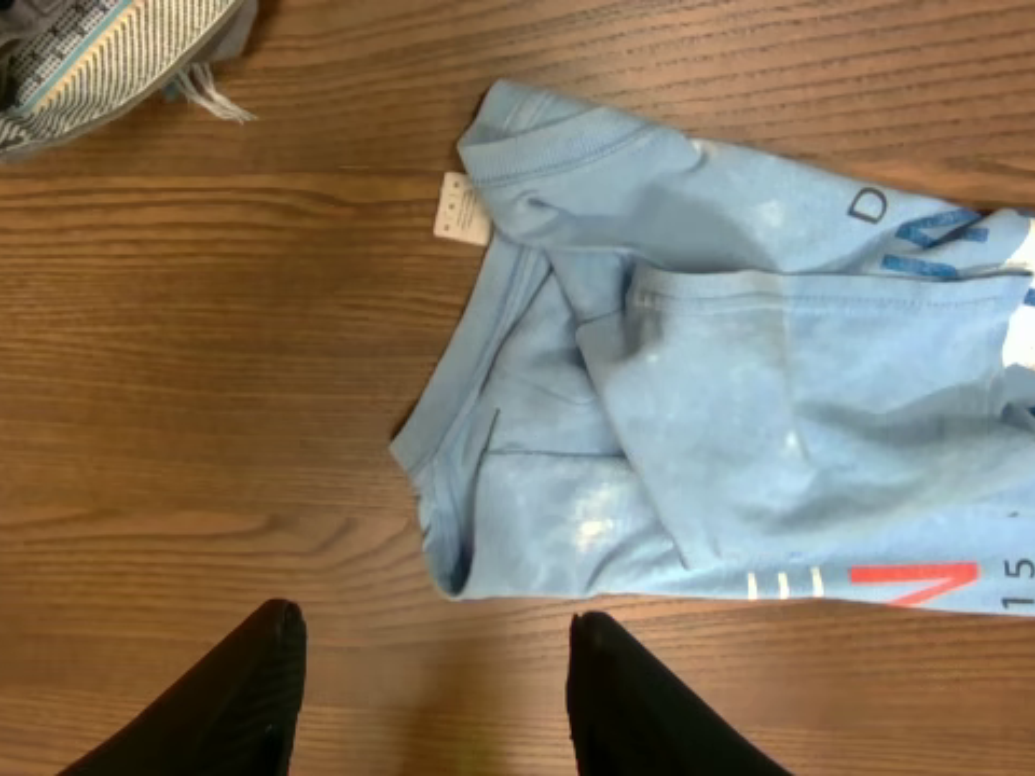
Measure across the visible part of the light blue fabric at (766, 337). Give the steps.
Physical size ~ 19.6 cm
Opposite edges: (757, 598), (773, 158)
Size in pixels = sqrt((773 - 757)**2 + (598 - 158)**2) = 440 px
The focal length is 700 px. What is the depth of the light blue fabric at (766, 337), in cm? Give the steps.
Distance from the camera = focal length * physical size / size in pixels = 700 * 19.6 / 440 = 31.2 cm
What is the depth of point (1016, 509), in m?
0.298
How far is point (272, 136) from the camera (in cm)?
28.3
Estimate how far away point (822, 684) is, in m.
0.355
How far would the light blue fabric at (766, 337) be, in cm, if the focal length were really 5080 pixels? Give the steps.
Distance from the camera = focal length * physical size / size in pixels = 5080 * 19.6 / 440 = 226.3 cm
